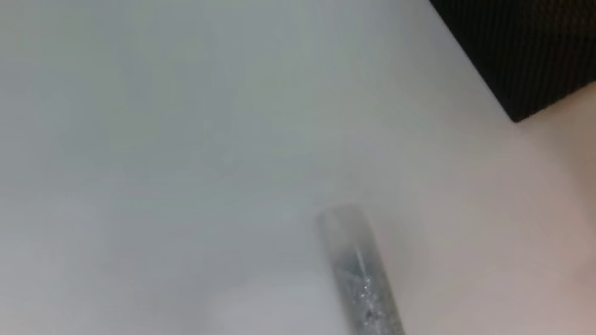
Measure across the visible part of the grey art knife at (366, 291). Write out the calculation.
Real size ≈ 1.6 cm
Opposite edges: (340, 300), (389, 284)
Apparent size = sqrt((389 - 340)^2 + (300 - 284)^2) = 52 px
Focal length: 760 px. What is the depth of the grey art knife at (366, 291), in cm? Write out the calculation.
Depth = focal length * real size / apparent size = 760 * 1.6 / 52 = 23.4 cm
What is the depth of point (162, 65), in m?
0.27
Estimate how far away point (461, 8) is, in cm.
26.6
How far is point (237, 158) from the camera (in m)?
0.26
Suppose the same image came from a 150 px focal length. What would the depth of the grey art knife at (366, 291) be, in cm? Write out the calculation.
Depth = focal length * real size / apparent size = 150 * 1.6 / 52 = 4.6 cm
